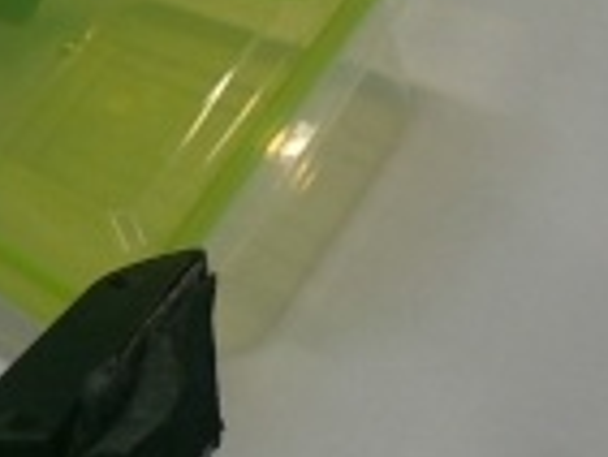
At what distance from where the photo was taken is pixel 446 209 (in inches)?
8.64

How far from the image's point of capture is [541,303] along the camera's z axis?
0.196m

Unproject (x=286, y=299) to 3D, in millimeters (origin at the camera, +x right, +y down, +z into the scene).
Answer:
(-3, 17, 228)

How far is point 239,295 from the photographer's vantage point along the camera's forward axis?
0.771 feet

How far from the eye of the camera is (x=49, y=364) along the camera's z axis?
8.1 cm

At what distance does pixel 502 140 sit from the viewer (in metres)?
0.222

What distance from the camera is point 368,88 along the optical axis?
0.249 metres

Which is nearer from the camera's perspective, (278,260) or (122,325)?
(122,325)

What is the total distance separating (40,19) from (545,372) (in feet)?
0.518

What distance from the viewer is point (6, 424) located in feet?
0.234

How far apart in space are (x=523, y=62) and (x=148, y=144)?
0.303 feet

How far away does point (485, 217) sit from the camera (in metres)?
0.213

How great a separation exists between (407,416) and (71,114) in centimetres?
10.8

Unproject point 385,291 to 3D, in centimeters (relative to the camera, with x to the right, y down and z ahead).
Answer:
(2.0, 1.4, 21.6)

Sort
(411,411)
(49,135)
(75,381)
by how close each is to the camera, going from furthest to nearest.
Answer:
(49,135)
(411,411)
(75,381)

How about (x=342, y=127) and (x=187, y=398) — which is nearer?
(x=187, y=398)

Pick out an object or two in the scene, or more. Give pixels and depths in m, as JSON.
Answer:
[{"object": "translucent lime-green lid", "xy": [105, 45], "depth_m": 0.241}]

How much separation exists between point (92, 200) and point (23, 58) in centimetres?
5.5
